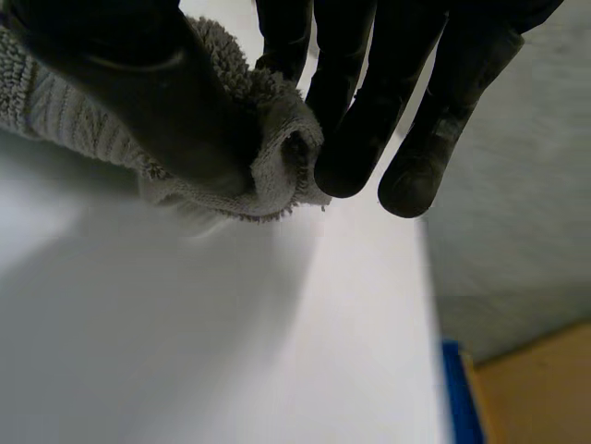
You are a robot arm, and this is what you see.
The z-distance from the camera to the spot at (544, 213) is 614 mm.
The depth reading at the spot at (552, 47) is 509 mm.
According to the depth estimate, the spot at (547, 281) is 668 mm from the camera.
